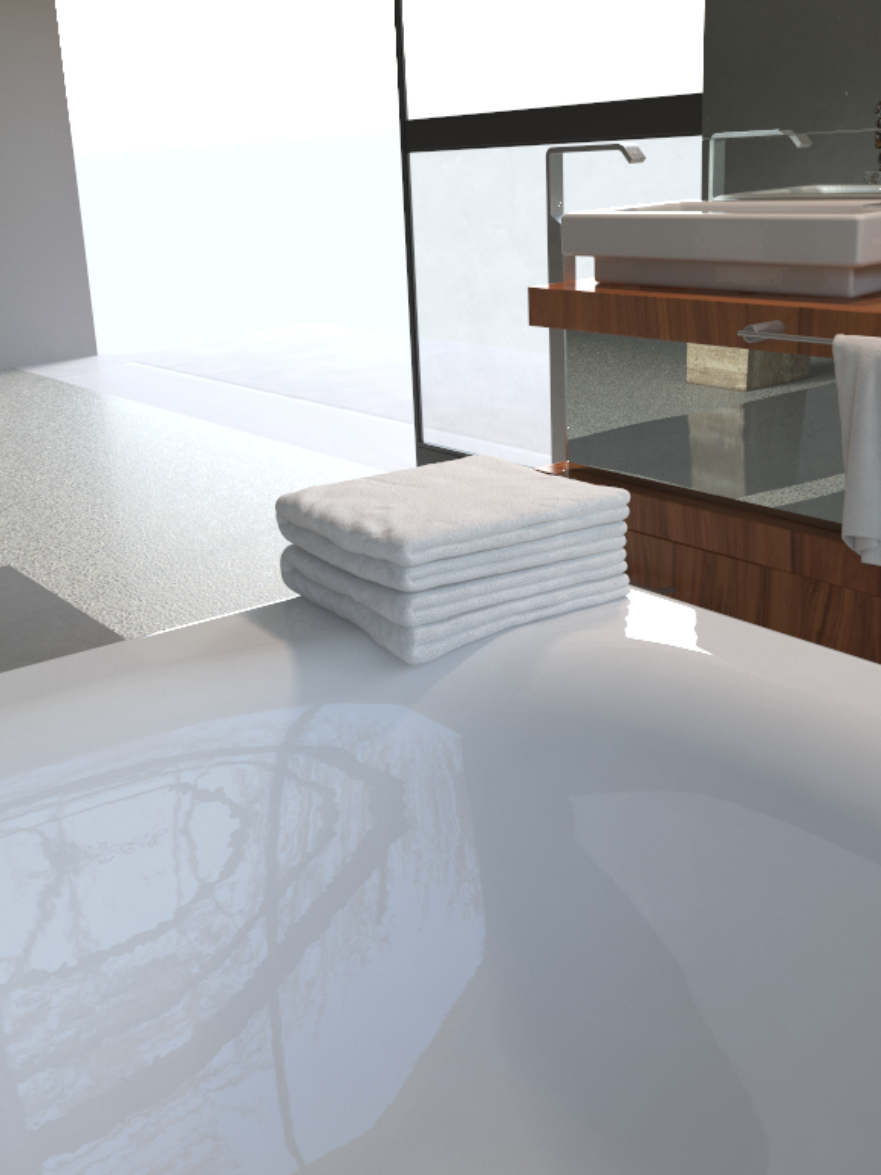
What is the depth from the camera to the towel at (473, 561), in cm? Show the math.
Opposite edges: (281, 577), (627, 512)
True size across the view ~ 41.9 cm
Apparent size = sqrt((627 - 281)**2 + (577 - 512)**2) = 352 px
Focal length ~ 1360 px
Distance from the camera = focal length * true size / apparent size = 1360 * 41.9 / 352 = 161.9 cm
